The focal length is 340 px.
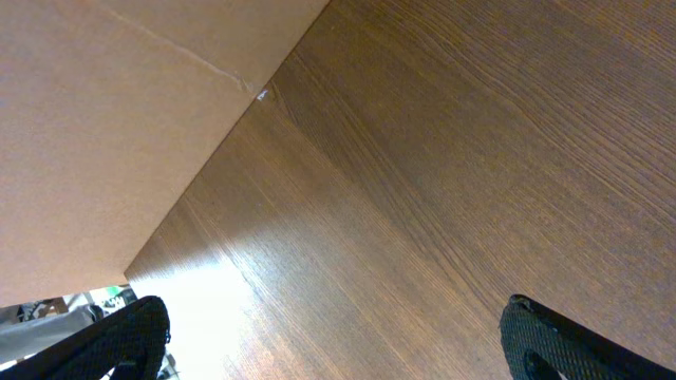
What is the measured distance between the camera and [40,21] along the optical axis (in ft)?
0.84

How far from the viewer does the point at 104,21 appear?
28.5cm

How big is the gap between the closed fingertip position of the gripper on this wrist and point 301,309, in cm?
36.1

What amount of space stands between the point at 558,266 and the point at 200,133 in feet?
1.45

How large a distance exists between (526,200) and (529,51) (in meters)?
0.15

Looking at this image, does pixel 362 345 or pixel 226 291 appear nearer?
pixel 362 345

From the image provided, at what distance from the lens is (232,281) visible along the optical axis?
47.9 centimetres

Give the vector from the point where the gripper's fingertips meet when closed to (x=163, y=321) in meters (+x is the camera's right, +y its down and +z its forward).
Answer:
(-0.047, 0.002, -0.002)

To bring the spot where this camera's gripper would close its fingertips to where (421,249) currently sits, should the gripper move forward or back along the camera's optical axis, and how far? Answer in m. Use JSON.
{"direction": "forward", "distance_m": 0.284}

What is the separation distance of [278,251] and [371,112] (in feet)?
0.70

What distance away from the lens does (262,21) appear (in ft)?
1.30

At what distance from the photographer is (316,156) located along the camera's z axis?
0.44m

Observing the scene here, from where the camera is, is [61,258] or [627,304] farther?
[61,258]

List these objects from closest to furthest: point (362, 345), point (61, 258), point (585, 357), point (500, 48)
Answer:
point (585, 357) < point (500, 48) < point (362, 345) < point (61, 258)

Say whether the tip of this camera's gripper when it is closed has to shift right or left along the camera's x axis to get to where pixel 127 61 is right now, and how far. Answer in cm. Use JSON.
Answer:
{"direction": "left", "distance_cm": 20.0}

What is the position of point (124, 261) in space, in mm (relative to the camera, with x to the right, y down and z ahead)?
(-344, 113, 544)

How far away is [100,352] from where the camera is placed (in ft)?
0.23

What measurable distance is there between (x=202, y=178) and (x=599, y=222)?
0.49 metres

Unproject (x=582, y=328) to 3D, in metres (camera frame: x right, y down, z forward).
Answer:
(0.051, 0.029, 0.072)

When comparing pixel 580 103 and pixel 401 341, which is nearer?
pixel 580 103

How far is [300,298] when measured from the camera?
0.43 m

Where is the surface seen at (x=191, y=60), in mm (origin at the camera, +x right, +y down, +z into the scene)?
(-160, -141, 368)

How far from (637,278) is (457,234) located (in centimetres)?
15.7

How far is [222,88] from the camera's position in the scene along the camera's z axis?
0.43 m

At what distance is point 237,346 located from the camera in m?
0.47

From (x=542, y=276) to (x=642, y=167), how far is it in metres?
0.13

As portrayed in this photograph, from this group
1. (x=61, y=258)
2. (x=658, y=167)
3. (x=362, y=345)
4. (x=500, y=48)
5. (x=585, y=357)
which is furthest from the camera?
(x=61, y=258)
